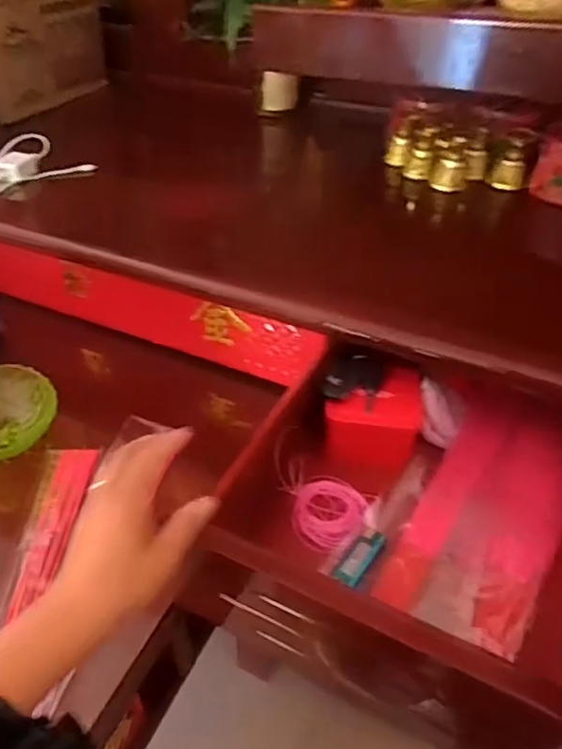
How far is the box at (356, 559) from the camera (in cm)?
53.9
